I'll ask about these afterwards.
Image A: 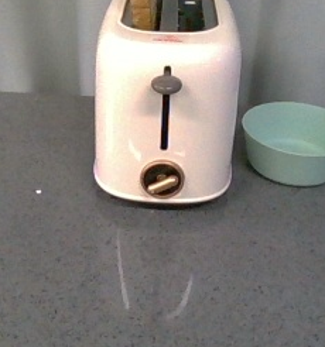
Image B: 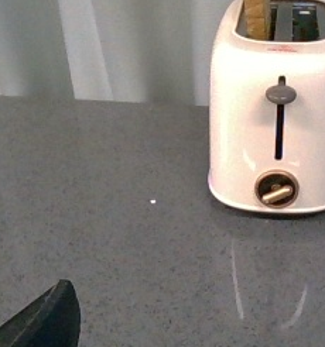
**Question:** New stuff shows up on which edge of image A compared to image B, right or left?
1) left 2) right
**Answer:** 2)

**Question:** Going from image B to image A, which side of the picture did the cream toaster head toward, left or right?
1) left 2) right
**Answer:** 1)

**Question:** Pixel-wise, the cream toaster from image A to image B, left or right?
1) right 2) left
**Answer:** 1)

